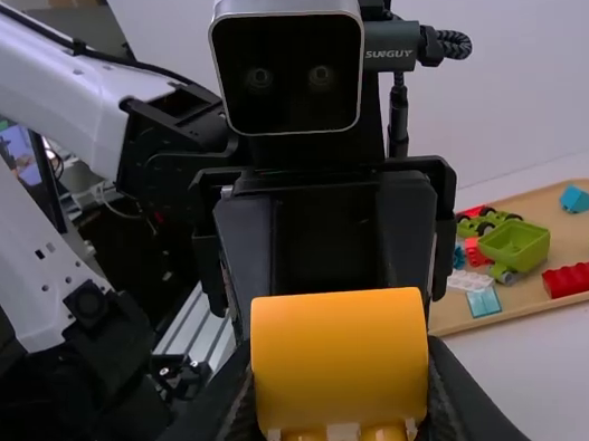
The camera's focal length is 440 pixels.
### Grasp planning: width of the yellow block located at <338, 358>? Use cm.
3.1cm wide.

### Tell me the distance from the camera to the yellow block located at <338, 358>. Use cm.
It's about 7.7cm away.

